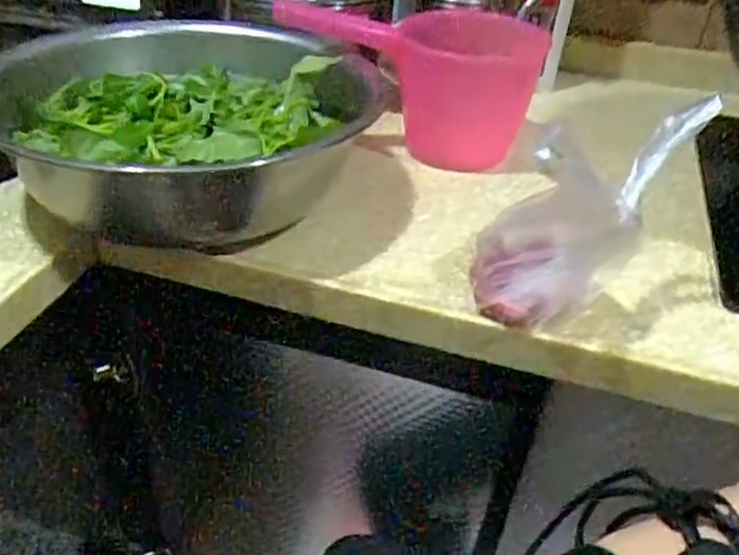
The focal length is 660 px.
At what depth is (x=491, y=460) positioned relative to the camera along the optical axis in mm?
615

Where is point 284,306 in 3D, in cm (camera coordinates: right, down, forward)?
(-7.0, 2.4, 54.6)

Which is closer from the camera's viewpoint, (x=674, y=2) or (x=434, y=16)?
(x=434, y=16)

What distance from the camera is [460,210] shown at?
641 mm

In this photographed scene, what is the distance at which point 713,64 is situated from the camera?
851 mm

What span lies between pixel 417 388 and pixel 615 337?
17.8 cm

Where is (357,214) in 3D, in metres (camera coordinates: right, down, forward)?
(-0.011, -0.056, 0.592)

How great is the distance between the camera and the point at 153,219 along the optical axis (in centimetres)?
51.3

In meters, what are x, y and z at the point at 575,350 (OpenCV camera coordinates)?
(0.146, 0.052, 0.482)

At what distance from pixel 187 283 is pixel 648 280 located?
0.380 meters

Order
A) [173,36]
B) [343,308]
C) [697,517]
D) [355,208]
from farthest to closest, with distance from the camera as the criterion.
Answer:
[173,36]
[355,208]
[343,308]
[697,517]

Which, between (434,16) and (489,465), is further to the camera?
(434,16)

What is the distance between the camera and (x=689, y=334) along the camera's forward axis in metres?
0.503

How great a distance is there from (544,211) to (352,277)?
0.504 ft

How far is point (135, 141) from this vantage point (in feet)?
1.806

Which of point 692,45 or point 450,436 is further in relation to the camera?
point 692,45

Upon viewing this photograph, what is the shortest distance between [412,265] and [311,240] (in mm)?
88

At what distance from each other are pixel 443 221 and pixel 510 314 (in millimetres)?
163

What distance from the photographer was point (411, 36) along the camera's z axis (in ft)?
2.184

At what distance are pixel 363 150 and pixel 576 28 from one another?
33.8 centimetres

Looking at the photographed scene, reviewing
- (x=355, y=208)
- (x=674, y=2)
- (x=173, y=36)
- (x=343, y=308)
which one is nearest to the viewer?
(x=343, y=308)

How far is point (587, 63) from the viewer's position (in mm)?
873

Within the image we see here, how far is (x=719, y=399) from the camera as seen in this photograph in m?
0.472
